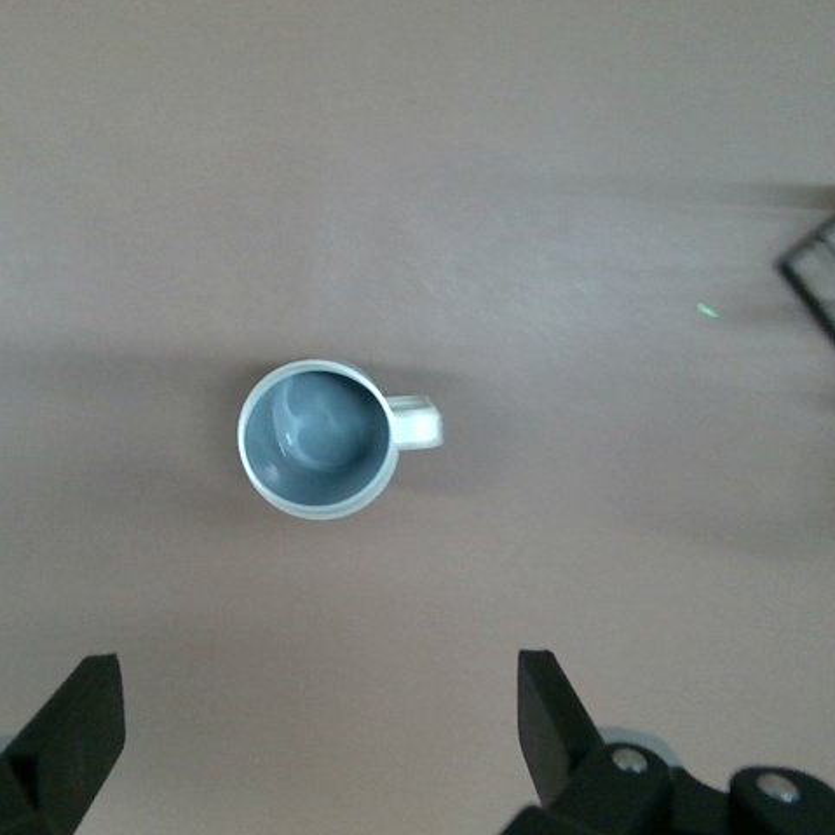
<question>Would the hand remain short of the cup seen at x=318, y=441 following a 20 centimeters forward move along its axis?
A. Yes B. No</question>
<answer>A</answer>
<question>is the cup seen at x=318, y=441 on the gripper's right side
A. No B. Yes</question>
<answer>A</answer>
